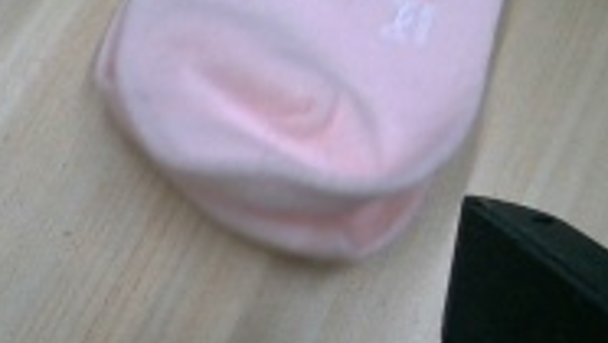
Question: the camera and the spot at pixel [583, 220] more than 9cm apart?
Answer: Yes.

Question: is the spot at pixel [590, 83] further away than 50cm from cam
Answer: No.

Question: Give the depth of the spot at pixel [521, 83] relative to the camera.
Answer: About 18.3cm.

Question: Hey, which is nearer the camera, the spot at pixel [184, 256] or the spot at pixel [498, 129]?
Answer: The spot at pixel [184, 256].

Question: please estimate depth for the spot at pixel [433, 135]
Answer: About 16.2cm.

